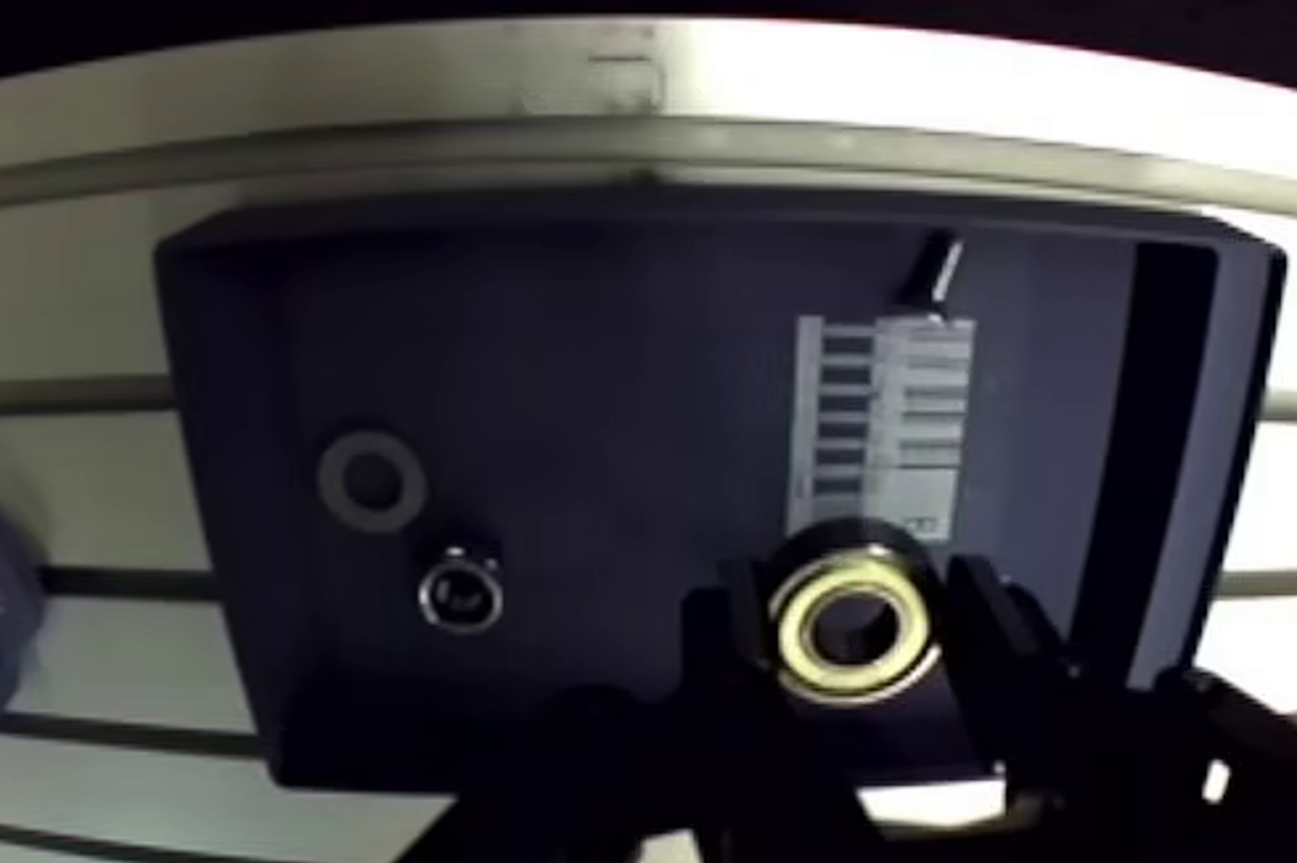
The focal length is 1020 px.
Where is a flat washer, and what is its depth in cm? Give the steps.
Pixel: (369, 480)
Opposite edges: (332, 442), (411, 521)
Size in pixels = √((411 − 332)² + (521 − 442)²) = 112 px
True size ≈ 2.3 cm
Depth = focal length × true size / size in pixels = 1020 × 2.3 / 112 = 20.9 cm
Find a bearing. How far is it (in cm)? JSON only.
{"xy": [798, 626], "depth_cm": 17.6}
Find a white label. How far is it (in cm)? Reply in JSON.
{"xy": [885, 427], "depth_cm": 20.4}
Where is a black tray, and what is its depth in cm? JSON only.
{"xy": [591, 334], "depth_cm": 19.5}
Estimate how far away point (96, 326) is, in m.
0.194
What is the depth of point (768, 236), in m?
0.186
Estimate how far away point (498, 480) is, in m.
0.208
